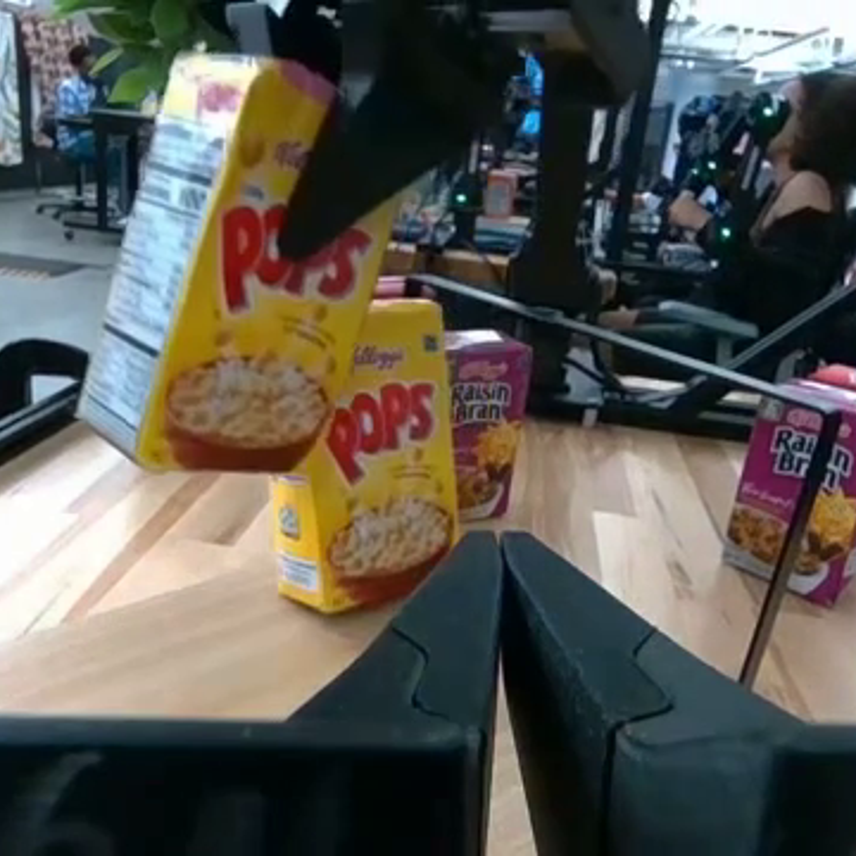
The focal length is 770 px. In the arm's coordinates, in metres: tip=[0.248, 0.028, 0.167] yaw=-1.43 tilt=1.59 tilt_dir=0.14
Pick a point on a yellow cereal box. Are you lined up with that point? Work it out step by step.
Yellow cereal box: pixel (231, 322)
Where the gripper would land if lowered vertically: below the picture
Gap right in the picture: about -0.076 m
Gap up in the picture: about 0.146 m
Picture right, in the arm's axes = (cos(yaw), sin(yaw)) = (cos(-1.43), sin(-1.43)) = (0.140, -0.990)
Picture up, in the arm's axes = (-sin(yaw), cos(yaw)) = (0.990, 0.140)
Move = gap right * picture right + gap up * picture up = -0.076 * (0.140, -0.990) + 0.146 * (0.990, 0.140) = (0.134, 0.096) m
Target = tip + move = (0.248, 0.028) + (0.134, 0.096) = (0.382, 0.124) m
Length of the move = sqrt(0.134^2 + 0.096^2) = 0.165 m
Lined up (within 0.02 m)? 0.165 >= 0.02, so no
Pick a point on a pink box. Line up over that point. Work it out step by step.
Pink box: pixel (491, 357)
Where the gripper would land if lowered vertically: below the picture
Gap right in the picture: about 0.029 m
Gap up in the picture: about 0.390 m
Picture right, in the arm's axes = (cos(yaw), sin(yaw)) = (cos(-1.43), sin(-1.43)) = (0.140, -0.990)
Picture up, in the arm's axes = (-sin(yaw), cos(yaw)) = (0.990, 0.140)
Move = gap right * picture right + gap up * picture up = 0.029 * (0.140, -0.990) + 0.390 * (0.990, 0.140) = (0.390, 0.026) m
Target = tip + move = (0.248, 0.028) + (0.390, 0.026) = (0.638, 0.054) m
Length of the move = sqrt(0.390^2 + 0.026^2) = 0.391 m
Lined up before the move (within 0.02 m)? 0.391 >= 0.02, so no
